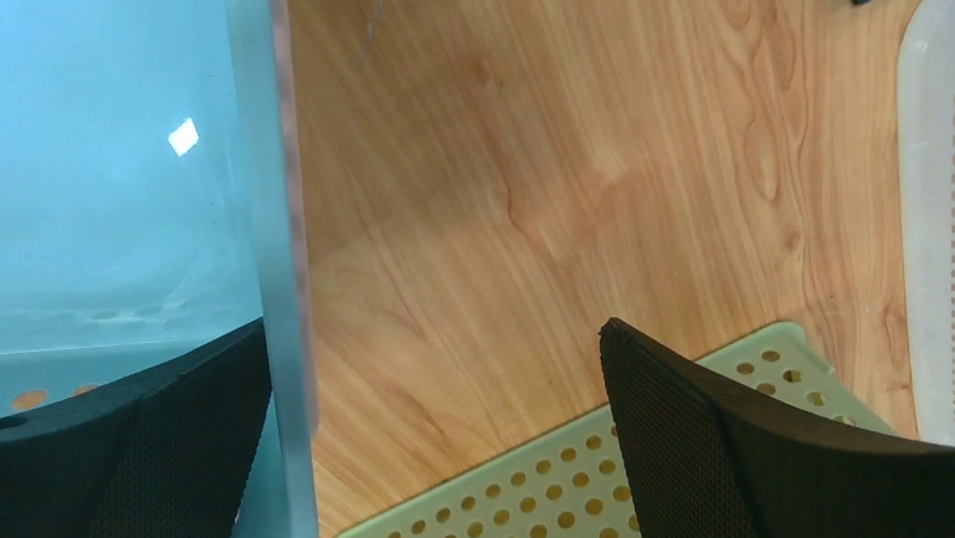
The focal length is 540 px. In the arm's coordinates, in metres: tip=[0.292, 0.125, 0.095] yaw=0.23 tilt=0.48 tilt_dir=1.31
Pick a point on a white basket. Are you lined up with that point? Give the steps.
White basket: at (946, 50)
Where the gripper would land: (401, 224)
Error right in the picture ≈ 0.229 m
Error up in the picture ≈ 0.064 m
Picture right, in the arm's axes = (cos(yaw), sin(yaw)) = (cos(0.23), sin(0.23)) = (0.974, 0.228)
Picture up, in the arm's axes = (-sin(yaw), cos(yaw)) = (-0.228, 0.974)
Move = error right × picture right + error up × picture up = 0.229 × (0.974, 0.228) + 0.064 × (-0.228, 0.974) = (0.208, 0.115) m
Goal = tip + move = (0.292, 0.125) + (0.208, 0.115) = (0.500, 0.240) m
Distance to move = √(0.208² + 0.115²) = 0.238 m
Lined up (within 0.02 m)? 0.238 ≥ 0.02, so no
